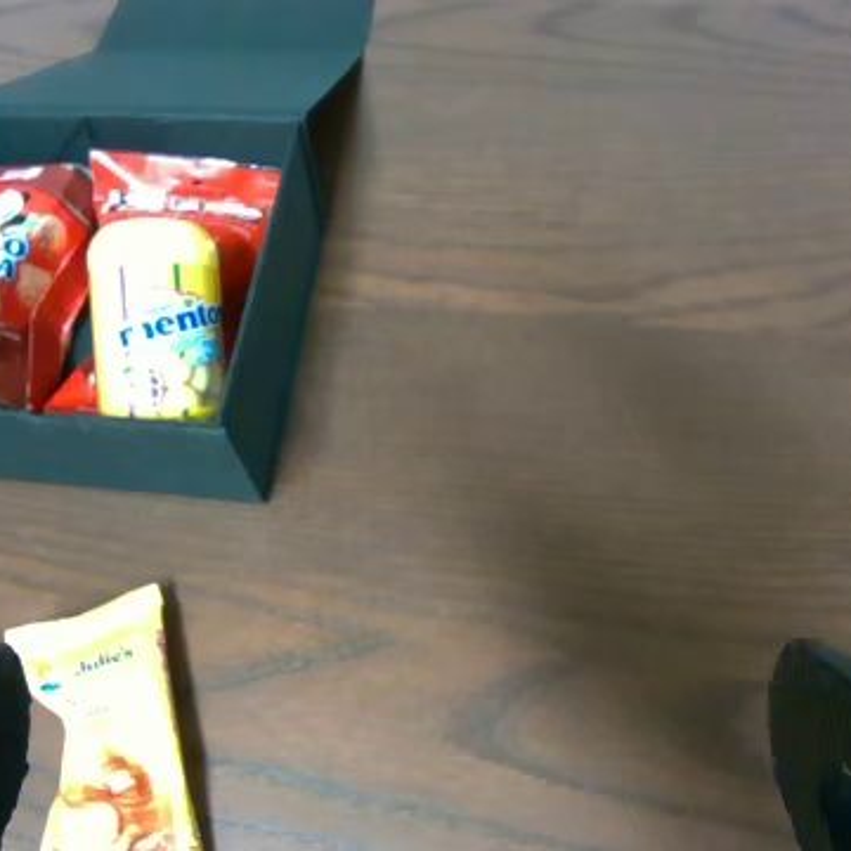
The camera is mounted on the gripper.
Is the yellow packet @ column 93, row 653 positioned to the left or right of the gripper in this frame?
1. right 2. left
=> 2
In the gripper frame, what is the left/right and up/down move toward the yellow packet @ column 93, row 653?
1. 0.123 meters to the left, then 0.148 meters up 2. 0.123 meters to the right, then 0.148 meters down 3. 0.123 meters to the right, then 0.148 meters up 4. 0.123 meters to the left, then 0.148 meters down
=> 4
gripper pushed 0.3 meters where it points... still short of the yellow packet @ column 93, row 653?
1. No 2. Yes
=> 1
